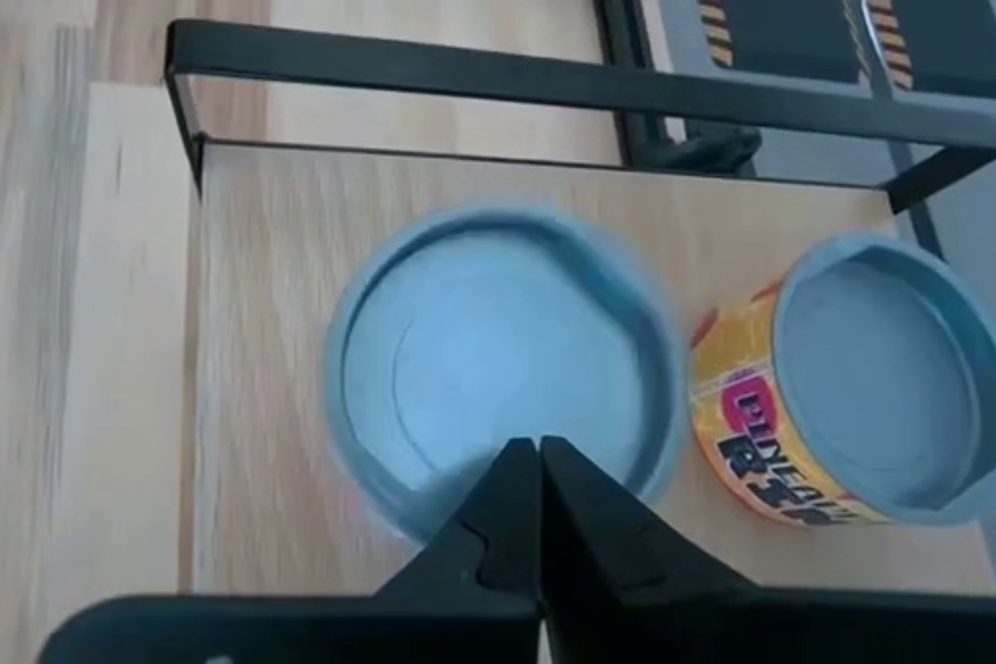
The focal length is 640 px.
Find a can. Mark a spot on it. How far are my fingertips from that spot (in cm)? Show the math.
Where the fingertips would meet: pixel (528, 469), depth ~ 10.9 cm
Can: pixel (858, 398), depth ~ 12.5 cm
Forward = object depth - fingertip depth = 12.5 - 10.9 = 1.6 cm
Right of the fingertips ~ 6.7 cm
Down from the fingertips ~ -1.1 cm
Straight-line distance = sqrt(forward**2 + right**2 + down**2) = sqrt(1.6**2 + 6.7**2 + (-1.1)**2) = 7.0 cm
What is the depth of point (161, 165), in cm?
28.6
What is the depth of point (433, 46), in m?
0.12
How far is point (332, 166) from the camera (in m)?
0.14
